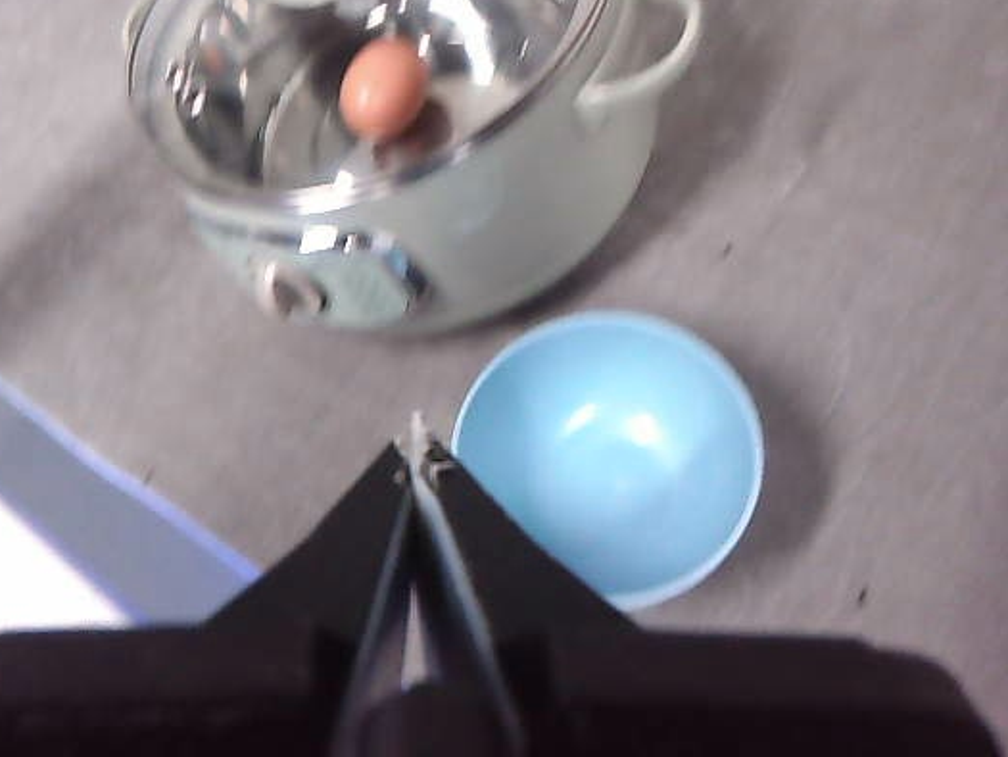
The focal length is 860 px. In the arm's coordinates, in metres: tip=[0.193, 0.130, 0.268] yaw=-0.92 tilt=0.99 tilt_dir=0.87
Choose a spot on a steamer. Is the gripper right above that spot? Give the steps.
Steamer: pixel (440, 219)
Going straight down, the gripper lands at: (612, 715)
Gap right in the image ~ -0.037 m
Gap up in the image ~ 0.169 m
Image right, in the arm's axes = (cos(yaw), sin(yaw)) = (cos(-0.92), sin(-0.92)) = (0.606, -0.796)
Image up, in the arm's axes = (-sin(yaw), cos(yaw)) = (0.796, 0.606)
Move = gap right * image right + gap up * image up = -0.037 * (0.606, -0.796) + 0.169 * (0.796, 0.606) = (0.112, 0.132) m
Target = tip + move = (0.193, 0.130) + (0.112, 0.132) = (0.305, 0.262) m
Distance to move = sqrt(0.112**2 + 0.132**2) = 0.173 m
Lined up (within 0.02 m)? 0.173 >= 0.02, so no
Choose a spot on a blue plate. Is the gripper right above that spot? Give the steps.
Blue plate: pixel (611, 454)
Going straight down, the gripper lands at: (612, 715)
Gap right in the image ~ 0.013 m
Gap up in the image ~ 0.102 m
Image right, in the arm's axes = (cos(yaw), sin(yaw)) = (cos(-0.92), sin(-0.92)) = (0.606, -0.796)
Image up, in the arm's axes = (-sin(yaw), cos(yaw)) = (0.796, 0.606)
Move = gap right * image right + gap up * image up = 0.013 * (0.606, -0.796) + 0.102 * (0.796, 0.606) = (0.089, 0.051) m
Target = tip + move = (0.193, 0.130) + (0.089, 0.051) = (0.282, 0.181) m
Distance to move = sqrt(0.089**2 + 0.051**2) = 0.103 m
Lined up (within 0.02 m)? 0.103 >= 0.02, so no
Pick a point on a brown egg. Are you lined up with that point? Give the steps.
Brown egg: pixel (384, 85)
Going straight down, the gripper lands at: (612, 715)
Gap right in the image ~ -0.071 m
Gap up in the image ~ 0.277 m
Image right, in the arm's axes = (cos(yaw), sin(yaw)) = (cos(-0.92), sin(-0.92)) = (0.606, -0.796)
Image up, in the arm's axes = (-sin(yaw), cos(yaw)) = (0.796, 0.606)
Move = gap right * image right + gap up * image up = -0.071 * (0.606, -0.796) + 0.277 * (0.796, 0.606) = (0.177, 0.224) m
Target = tip + move = (0.193, 0.130) + (0.177, 0.224) = (0.370, 0.354) m
Distance to move = sqrt(0.177**2 + 0.224**2) = 0.285 m
Lined up (within 0.02 m)? 0.285 >= 0.02, so no
